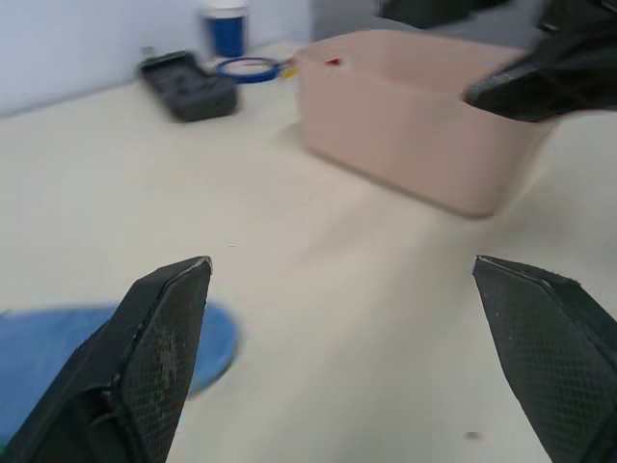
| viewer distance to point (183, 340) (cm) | 7.9 |
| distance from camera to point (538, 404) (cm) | 7.4 |
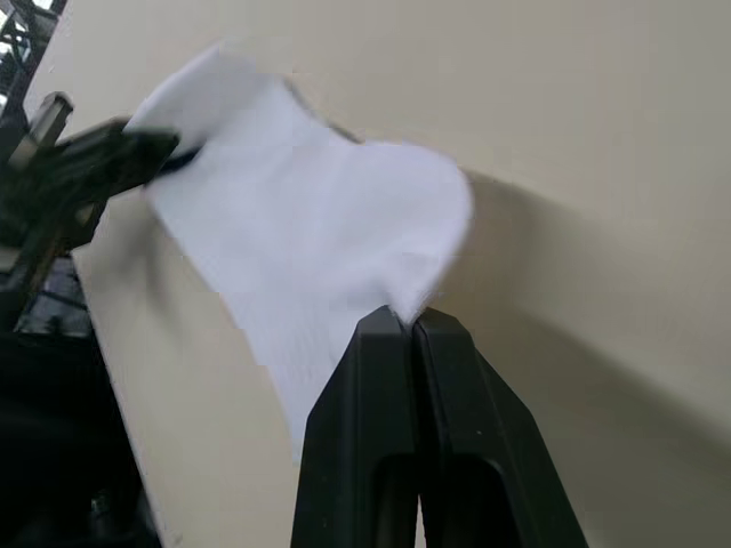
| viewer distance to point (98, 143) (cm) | 20.0 |
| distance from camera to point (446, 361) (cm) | 7.0 |
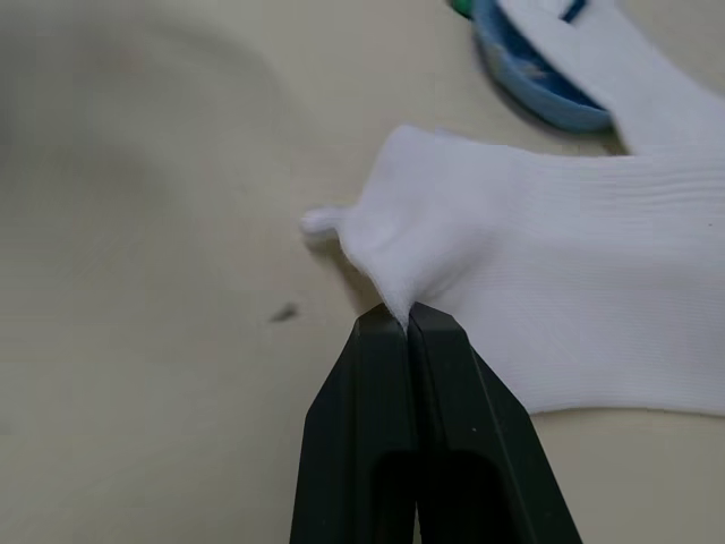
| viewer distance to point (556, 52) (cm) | 19.6 |
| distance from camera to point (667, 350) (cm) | 11.5 |
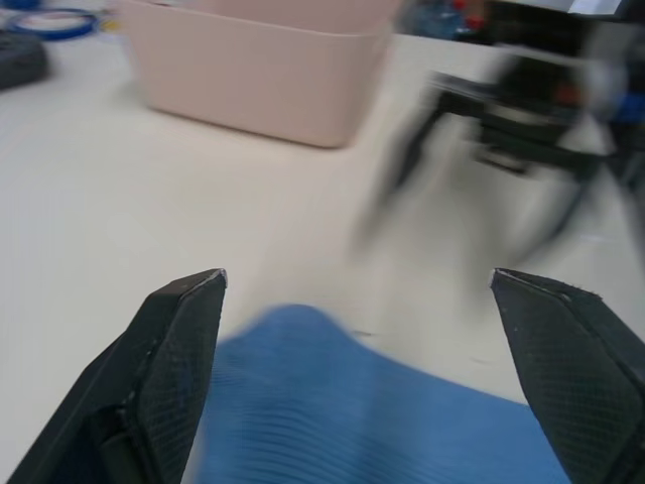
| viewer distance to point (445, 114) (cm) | 21.5 |
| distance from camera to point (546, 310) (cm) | 7.8 |
